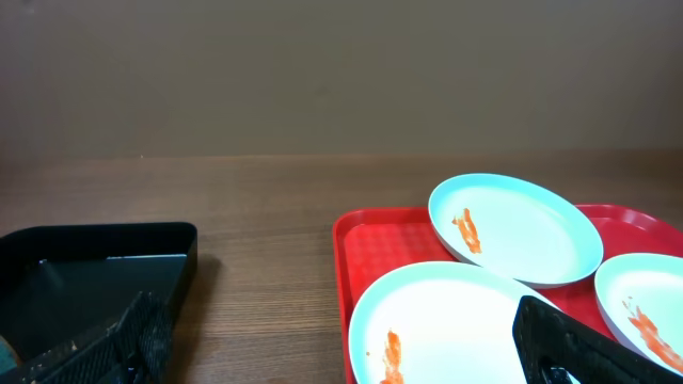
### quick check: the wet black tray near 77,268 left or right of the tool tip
left

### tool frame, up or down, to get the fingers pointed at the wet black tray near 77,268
down

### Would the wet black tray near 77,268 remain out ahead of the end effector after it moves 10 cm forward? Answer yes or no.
yes

